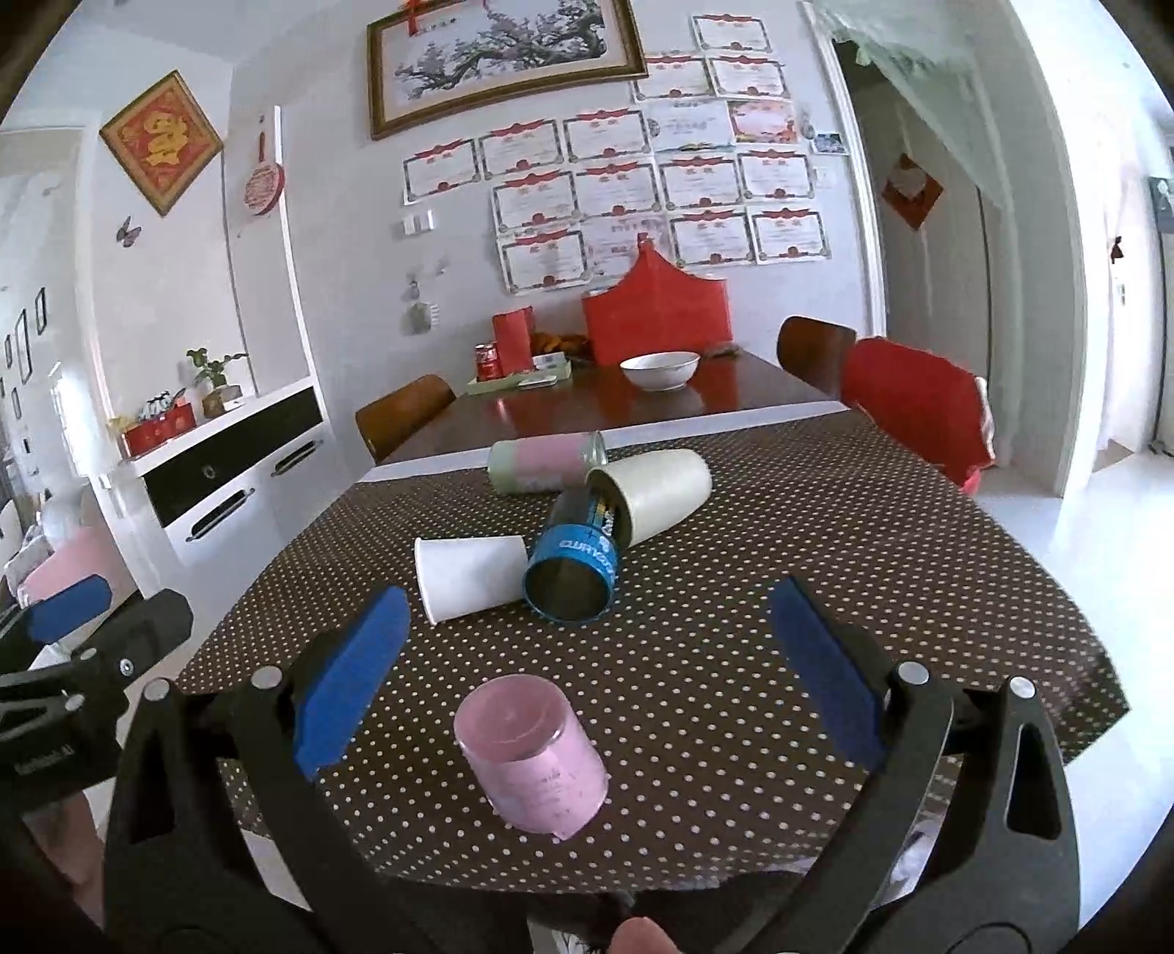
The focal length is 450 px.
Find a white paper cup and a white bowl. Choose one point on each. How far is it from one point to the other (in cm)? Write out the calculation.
White paper cup: at (470, 574), depth ≈ 33.1 cm
White bowl: at (666, 369), depth ≈ 88.8 cm
Offset in the image plane ≈ 35.8 cm
Depth offset = 88.8 − 33.1 = 55.7 cm
Distance = √(offset in the image plane² + depth offset²) = √(35.8² + 55.7²) = 66.2 cm
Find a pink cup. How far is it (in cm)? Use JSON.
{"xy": [527, 750], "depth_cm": 16.0}
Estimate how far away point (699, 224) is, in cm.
131.7
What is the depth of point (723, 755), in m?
0.20
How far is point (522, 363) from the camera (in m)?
1.35
